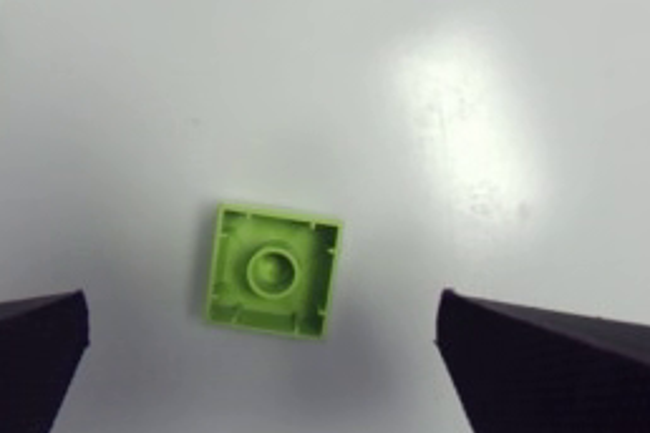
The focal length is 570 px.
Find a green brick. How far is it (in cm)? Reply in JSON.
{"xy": [273, 268], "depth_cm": 14.9}
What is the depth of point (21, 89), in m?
0.170
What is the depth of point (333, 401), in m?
0.163
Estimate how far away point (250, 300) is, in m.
0.153
